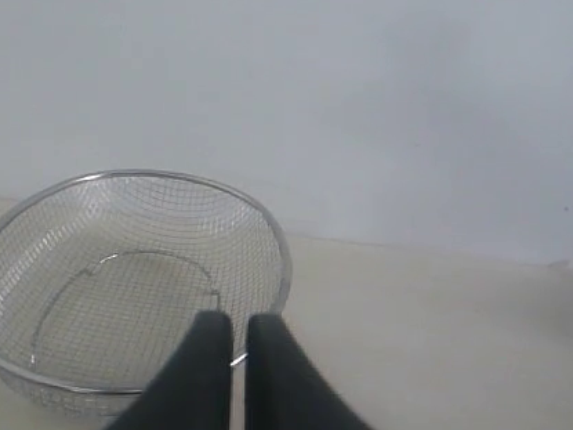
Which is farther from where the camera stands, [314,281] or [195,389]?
[314,281]

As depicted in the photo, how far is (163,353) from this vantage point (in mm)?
500

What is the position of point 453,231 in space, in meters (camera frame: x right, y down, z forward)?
(0.171, 0.017, 0.712)

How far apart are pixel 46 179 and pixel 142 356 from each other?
0.28 metres

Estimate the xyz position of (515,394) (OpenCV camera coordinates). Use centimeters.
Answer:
(17.1, 13.4, 52.6)

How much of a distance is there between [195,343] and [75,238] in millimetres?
517

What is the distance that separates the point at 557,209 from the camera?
699 mm

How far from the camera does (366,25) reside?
612 millimetres

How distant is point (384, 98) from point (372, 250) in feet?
0.54

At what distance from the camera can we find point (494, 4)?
0.60 m

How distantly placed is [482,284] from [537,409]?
0.19 metres

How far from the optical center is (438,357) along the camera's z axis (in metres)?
0.55

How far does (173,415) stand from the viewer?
76 millimetres

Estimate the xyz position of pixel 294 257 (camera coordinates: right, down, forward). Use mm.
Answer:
(8, 43, 676)

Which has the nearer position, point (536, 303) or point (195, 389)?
point (195, 389)

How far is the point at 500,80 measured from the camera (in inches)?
25.04

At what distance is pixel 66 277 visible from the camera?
563 mm

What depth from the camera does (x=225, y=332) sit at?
102mm

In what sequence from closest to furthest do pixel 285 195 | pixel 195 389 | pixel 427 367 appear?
pixel 195 389
pixel 427 367
pixel 285 195

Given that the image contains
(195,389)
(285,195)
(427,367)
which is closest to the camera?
(195,389)

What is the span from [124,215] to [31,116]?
0.14m

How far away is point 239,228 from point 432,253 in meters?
0.23
